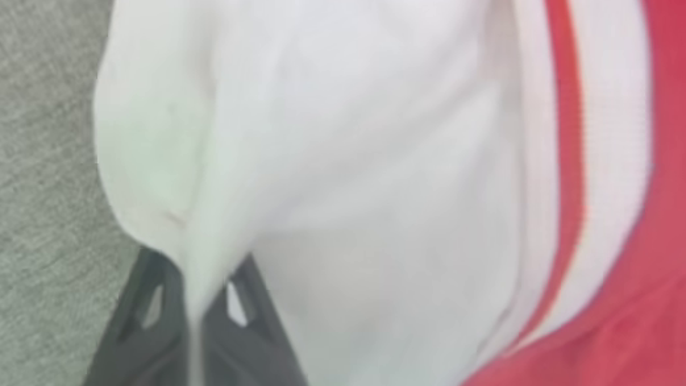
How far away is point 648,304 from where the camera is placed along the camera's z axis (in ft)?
0.448

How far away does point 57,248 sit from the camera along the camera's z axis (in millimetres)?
120

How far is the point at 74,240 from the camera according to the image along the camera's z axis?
12.1cm

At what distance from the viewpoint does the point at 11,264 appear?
11.9cm

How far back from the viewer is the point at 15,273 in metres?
0.119

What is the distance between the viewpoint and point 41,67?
0.116 meters
